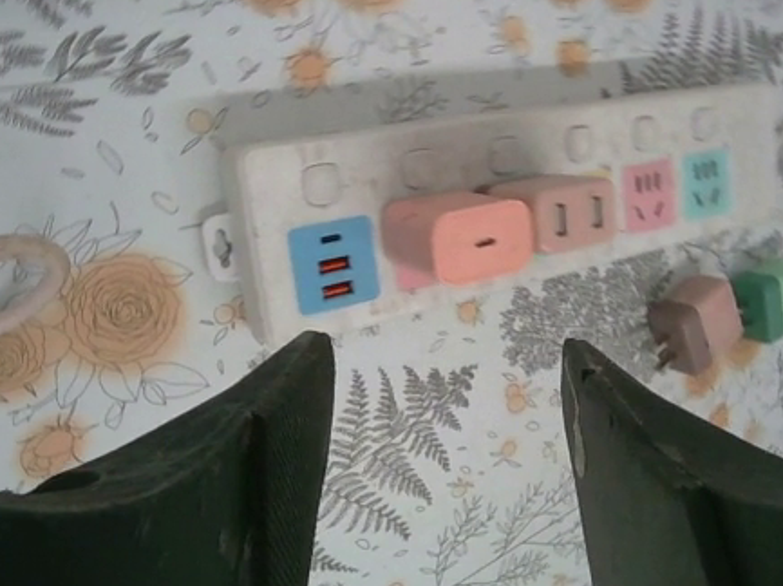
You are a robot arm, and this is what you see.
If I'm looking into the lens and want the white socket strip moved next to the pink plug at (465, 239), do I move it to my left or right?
Right
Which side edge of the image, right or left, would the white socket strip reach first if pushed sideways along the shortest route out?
Right
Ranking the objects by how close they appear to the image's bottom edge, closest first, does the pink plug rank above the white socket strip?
Yes
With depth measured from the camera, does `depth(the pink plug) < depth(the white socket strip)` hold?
Yes
